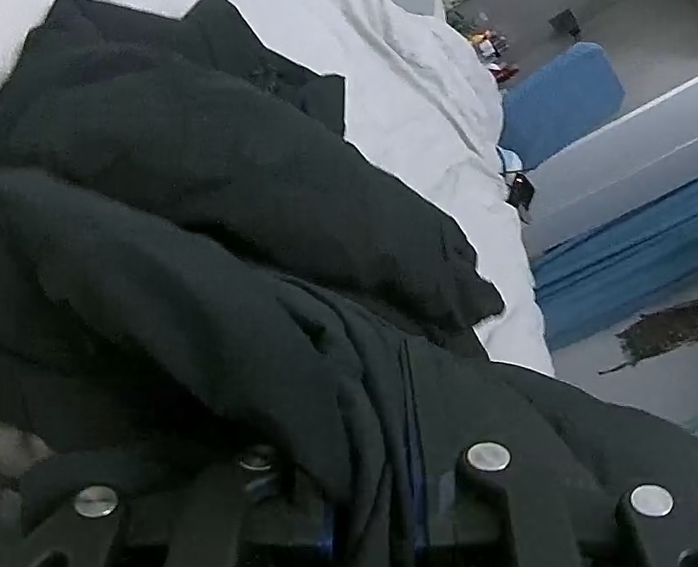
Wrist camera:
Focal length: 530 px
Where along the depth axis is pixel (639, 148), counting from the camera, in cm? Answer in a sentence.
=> The range from the camera to pixel (639, 148) is 154.6 centimeters.
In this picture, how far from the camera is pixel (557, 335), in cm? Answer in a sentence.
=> Along the camera's viewing axis, pixel (557, 335) is 215.4 centimeters out.
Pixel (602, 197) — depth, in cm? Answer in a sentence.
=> The depth of pixel (602, 197) is 182.1 centimeters.
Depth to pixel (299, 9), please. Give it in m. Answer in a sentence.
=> Pixel (299, 9) has a depth from the camera of 0.710 meters.
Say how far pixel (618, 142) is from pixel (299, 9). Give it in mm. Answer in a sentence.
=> The real-world distance between pixel (618, 142) and pixel (299, 9) is approximately 1222 millimeters.
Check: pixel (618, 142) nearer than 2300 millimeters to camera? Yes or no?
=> yes
